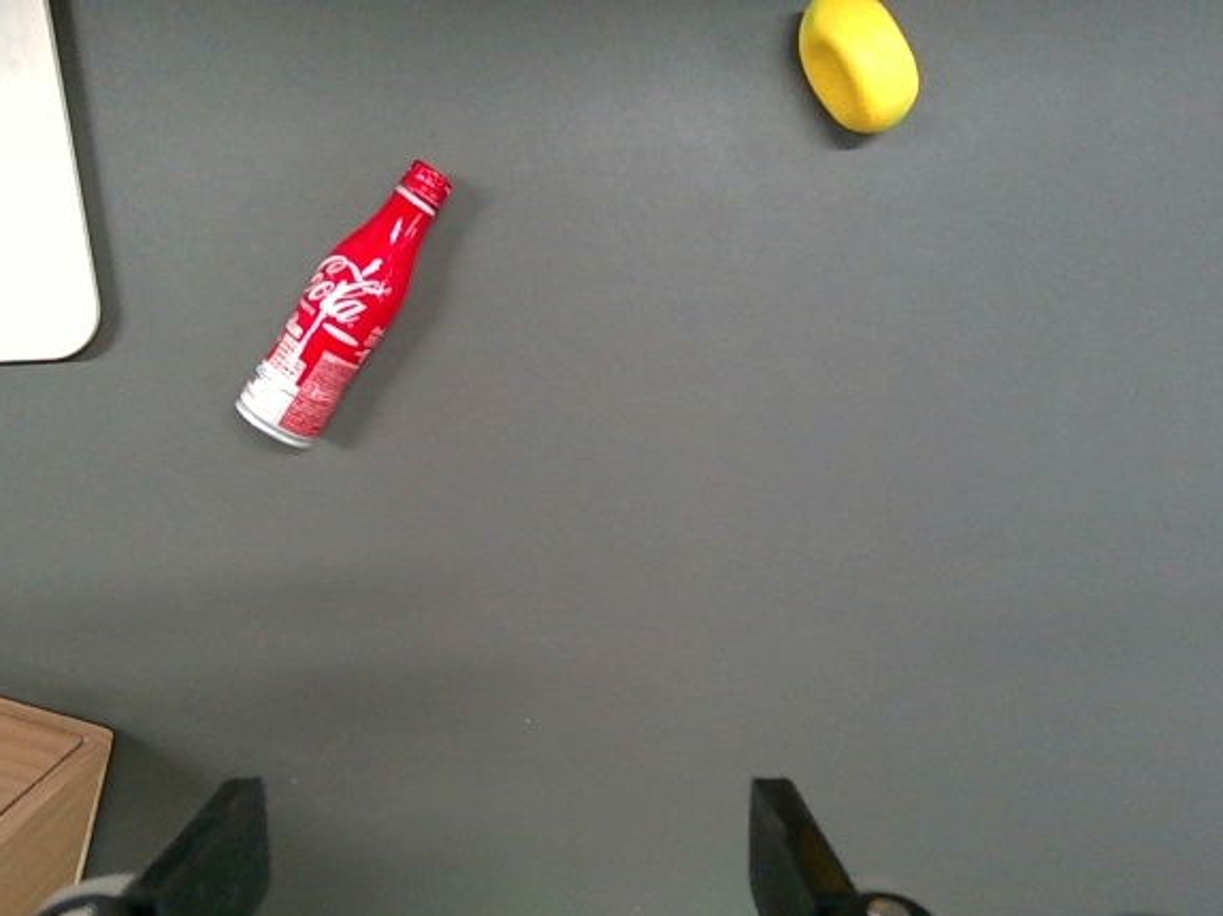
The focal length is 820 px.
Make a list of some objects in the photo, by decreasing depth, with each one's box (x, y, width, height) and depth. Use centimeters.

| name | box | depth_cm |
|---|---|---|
| red bottle | [237, 162, 215, 285] | 47.7 |
| yellow lemon | [799, 0, 121, 134] | 47.4 |

